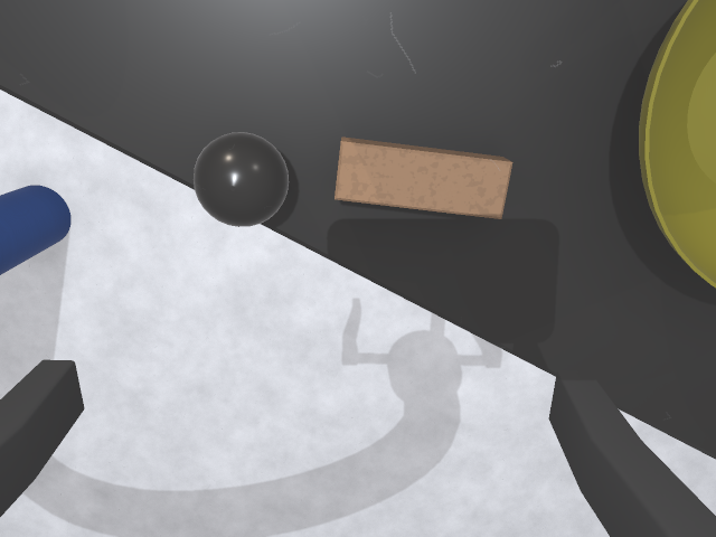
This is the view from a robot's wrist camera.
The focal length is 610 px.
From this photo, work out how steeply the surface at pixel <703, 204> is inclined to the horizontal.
38 degrees
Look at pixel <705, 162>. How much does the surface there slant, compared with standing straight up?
89 degrees
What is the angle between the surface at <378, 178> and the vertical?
90 degrees
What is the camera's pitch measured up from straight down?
18 degrees
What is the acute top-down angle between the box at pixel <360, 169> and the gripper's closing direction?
6 degrees
